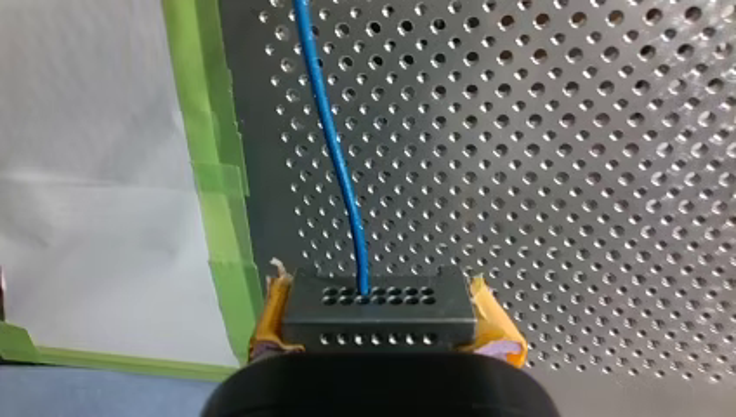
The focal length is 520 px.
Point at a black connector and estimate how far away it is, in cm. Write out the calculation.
Position in the image: (379, 324)
Opposite edges: (285, 309), (471, 309)
Size in pixels = 471 - 285 = 186 px
Real size ≈ 4.0 cm
Depth = focal length * real size / size in pixels = 520 * 4.0 / 186 = 11.2 cm
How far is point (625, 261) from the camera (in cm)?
37.4
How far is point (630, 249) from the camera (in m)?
0.369
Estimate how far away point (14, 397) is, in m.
0.595
